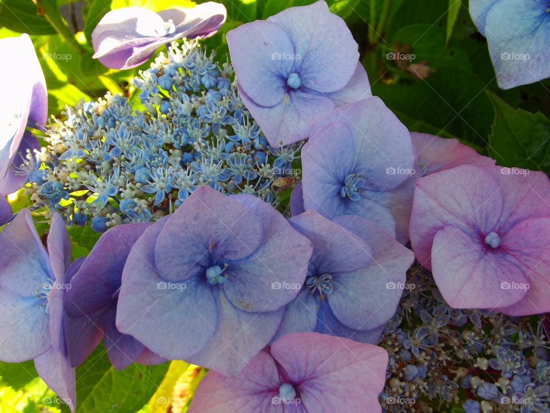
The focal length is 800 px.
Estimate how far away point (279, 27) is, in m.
0.243
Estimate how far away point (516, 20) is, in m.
0.247
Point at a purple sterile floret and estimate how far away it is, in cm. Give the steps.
Location: (212, 279)
Opposite edges: (133, 336), (290, 224)
Size in pixels = √((290 - 133)² + (336 - 224)²) = 193 px
Actual size ≈ 5.0 cm
Depth = focal length × actual size / size in pixels = 800 × 5.0 / 193 = 20.7 cm
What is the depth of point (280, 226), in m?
0.208
